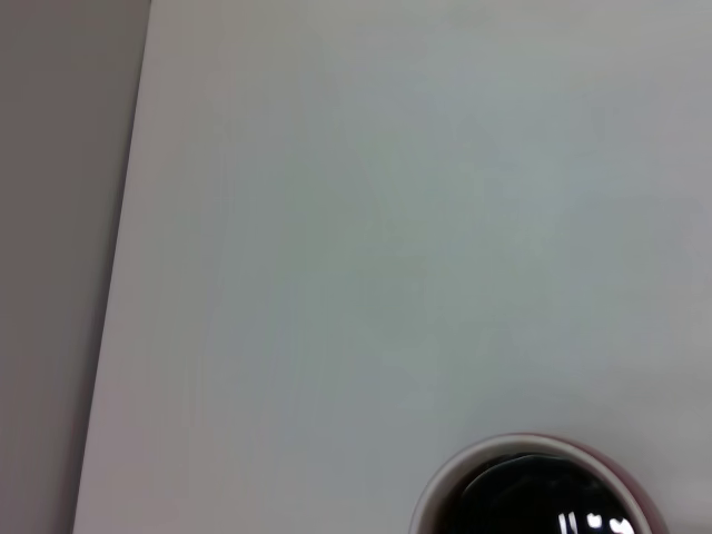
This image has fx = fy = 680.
Question: is the spot at pixel x=442, y=129 nearer to camera compared to the spot at pixel x=565, y=254
Return a boolean.
Answer: False

Question: From the camera, how far is the spot at pixel x=372, y=209?
Answer: 380 millimeters

Question: what depth is the spot at pixel x=147, y=80 at
Answer: 486 millimeters

